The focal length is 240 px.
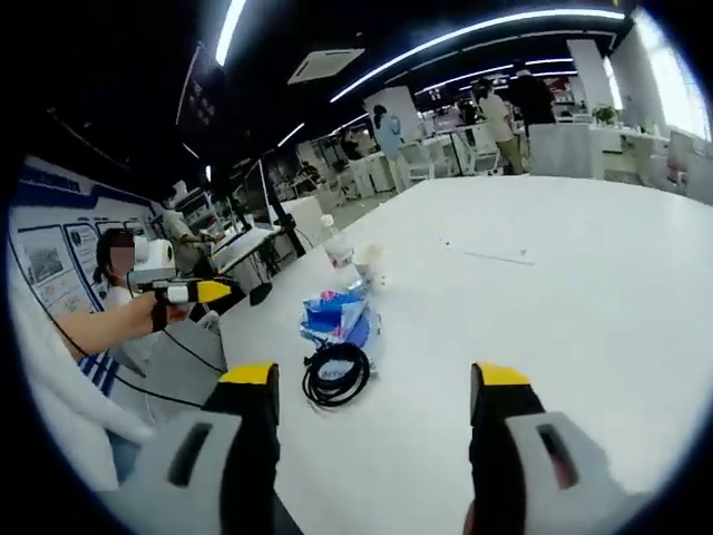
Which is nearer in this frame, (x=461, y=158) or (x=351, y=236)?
(x=351, y=236)

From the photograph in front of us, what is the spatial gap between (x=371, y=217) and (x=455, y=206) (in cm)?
35.8

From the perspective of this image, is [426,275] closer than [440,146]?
Yes

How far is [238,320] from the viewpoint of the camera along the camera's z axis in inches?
24.82

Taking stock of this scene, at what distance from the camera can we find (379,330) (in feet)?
1.26

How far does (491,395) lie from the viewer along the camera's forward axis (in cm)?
7.1

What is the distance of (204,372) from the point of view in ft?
1.29

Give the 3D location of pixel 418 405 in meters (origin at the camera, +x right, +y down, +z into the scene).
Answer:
(0.065, 0.185, 0.257)

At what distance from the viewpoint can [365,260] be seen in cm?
48.0

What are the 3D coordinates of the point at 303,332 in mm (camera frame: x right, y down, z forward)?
(-134, 149, 462)

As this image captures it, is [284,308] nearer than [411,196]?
Yes

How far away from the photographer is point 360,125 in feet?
15.72

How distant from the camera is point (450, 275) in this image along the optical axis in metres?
0.46

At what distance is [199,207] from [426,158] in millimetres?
4537

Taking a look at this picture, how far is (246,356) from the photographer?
0.46 m

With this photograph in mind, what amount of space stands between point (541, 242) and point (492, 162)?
242.5cm

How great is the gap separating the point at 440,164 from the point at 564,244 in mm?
2717
